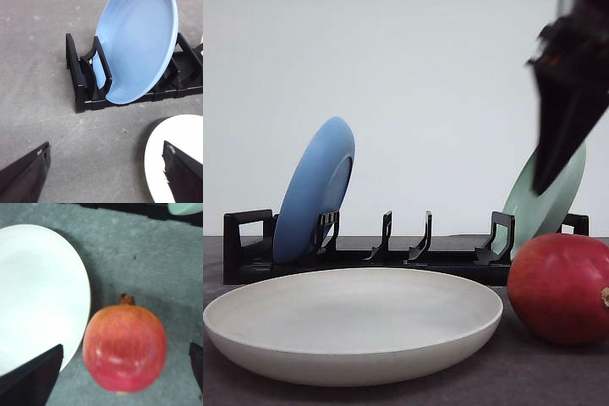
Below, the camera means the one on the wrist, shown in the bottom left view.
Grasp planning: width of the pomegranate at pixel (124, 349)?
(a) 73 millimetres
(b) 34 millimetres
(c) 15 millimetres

(a) 73 millimetres

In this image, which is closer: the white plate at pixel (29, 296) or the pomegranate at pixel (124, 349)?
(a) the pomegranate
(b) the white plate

(a) the pomegranate

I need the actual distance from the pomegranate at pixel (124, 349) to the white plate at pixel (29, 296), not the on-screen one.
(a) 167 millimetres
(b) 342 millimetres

(a) 167 millimetres

